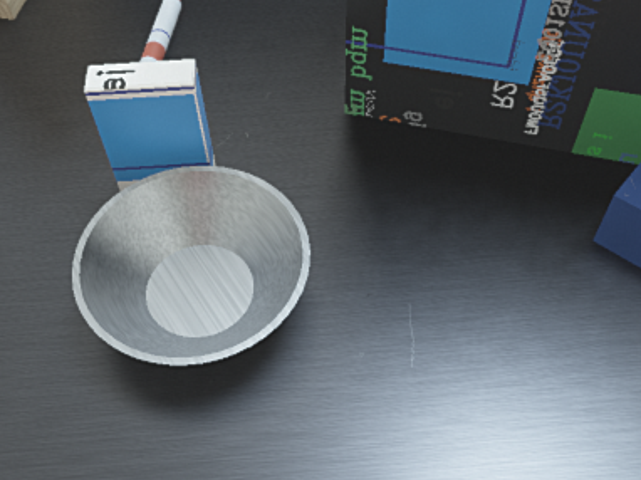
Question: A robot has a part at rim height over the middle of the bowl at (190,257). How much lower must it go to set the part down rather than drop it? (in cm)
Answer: roughly 2.1 cm

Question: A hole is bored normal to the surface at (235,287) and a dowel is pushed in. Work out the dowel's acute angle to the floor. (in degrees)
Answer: roughly 90°

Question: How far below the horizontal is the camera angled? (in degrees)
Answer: roughly 55°

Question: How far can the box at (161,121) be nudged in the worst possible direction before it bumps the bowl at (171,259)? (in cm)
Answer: roughly 0.5 cm

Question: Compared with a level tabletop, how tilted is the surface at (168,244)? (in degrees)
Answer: roughly 46°

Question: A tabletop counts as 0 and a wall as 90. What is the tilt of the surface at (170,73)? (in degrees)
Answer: roughly 0°

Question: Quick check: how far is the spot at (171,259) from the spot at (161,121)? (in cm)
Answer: roughly 5.1 cm

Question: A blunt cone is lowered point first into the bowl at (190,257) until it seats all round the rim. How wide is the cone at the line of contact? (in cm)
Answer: roughly 7.6 cm

